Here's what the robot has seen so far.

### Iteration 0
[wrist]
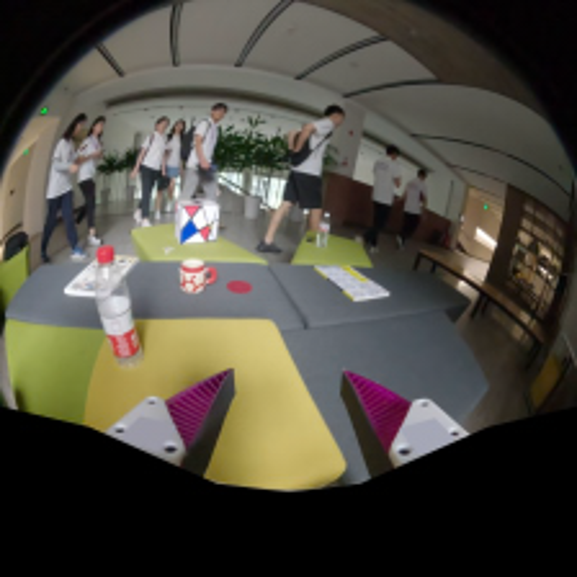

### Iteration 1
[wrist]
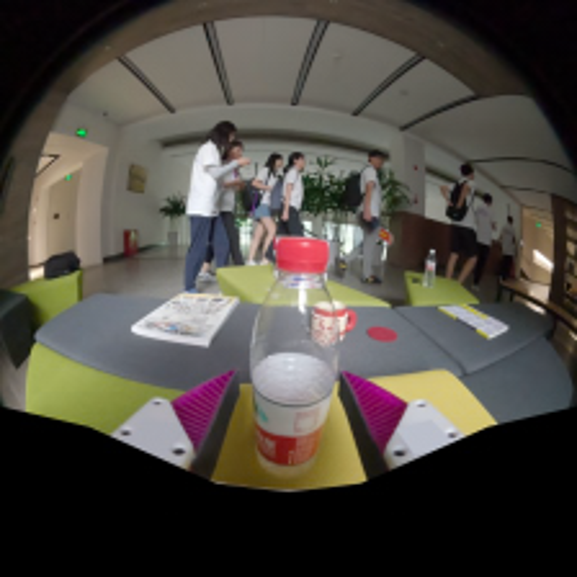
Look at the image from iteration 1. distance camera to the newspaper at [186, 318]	0.604 metres
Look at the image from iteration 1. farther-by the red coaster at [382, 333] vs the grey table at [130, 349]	0.174 metres
